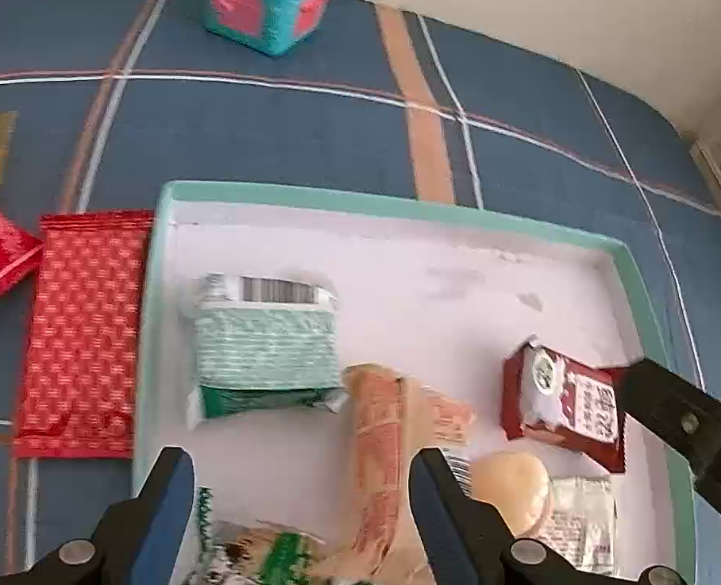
[request] Estimate the real-world distance between the blue plaid cloth at (261, 123) and the tray at (380, 206). Reply in plain English.
[reply] The direct distance between the blue plaid cloth at (261, 123) and the tray at (380, 206) works out to 9.8cm.
[request] From where this photo was taken, how far away is the tray at (380, 206)? Reply in plain English.
[reply] Seen from the camera, the tray at (380, 206) lies at a depth of 25.4cm.
[request] Range to the surface at (63, 494)? Reply in plain English.
[reply] The distance between the lens and the surface at (63, 494) is 16.2cm.
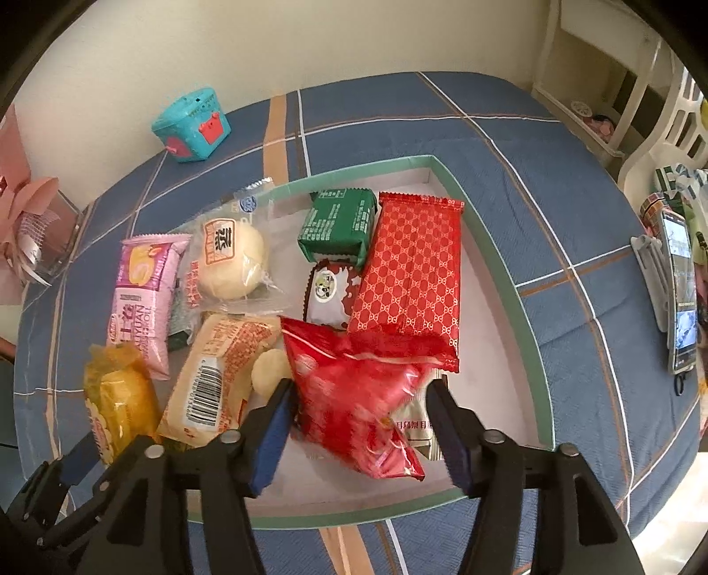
[request] Estimate the real-world distance between the crumpled red bag at (359, 398) and the flat red patterned packet at (409, 270). Reply in plain English.
[reply] The direct distance between the crumpled red bag at (359, 398) and the flat red patterned packet at (409, 270) works out to 7.8cm.
[request] From where this photo was taken, how far away is the green packet at (339, 224)? Reply in plain English.
[reply] Seen from the camera, the green packet at (339, 224) lies at a depth of 16.2cm.
[request] Range to the crumpled red bag at (359, 398)? Reply in plain English.
[reply] The distance between the lens and the crumpled red bag at (359, 398) is 10.6cm.
